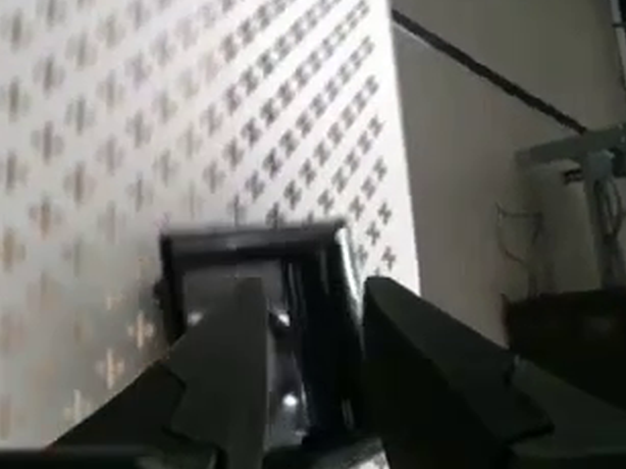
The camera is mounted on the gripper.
Say the depth of the surface at column 262, row 223. Answer in inches. No need to be exact. 7 inches
Where along the depth axis is the surface at column 294, row 7, counting from the camera (inches)? No need to be exact. 9 inches
Say the depth of the surface at column 514, row 323. Answer in inches. No need to be exact. 98 inches
Tell me how far it is between the surface at column 213, row 62 and the surface at column 262, row 223. Answer in inches. No need to be exact. 2 inches
Can you tell me whether the surface at column 561, row 180 or the surface at column 213, row 62 is closer to the camera? the surface at column 213, row 62
Give the 3D distance separating the surface at column 178, row 196 and the surface at column 294, row 7. Answer in inches. No need to be exact. 4 inches
How far is the surface at column 178, row 196 from me, looking through this camera (inches)? No need to be exact. 6 inches
What is the true 3D distance from the surface at column 561, row 180 to the surface at column 514, row 323 (inches)? No need to be exact. 37 inches
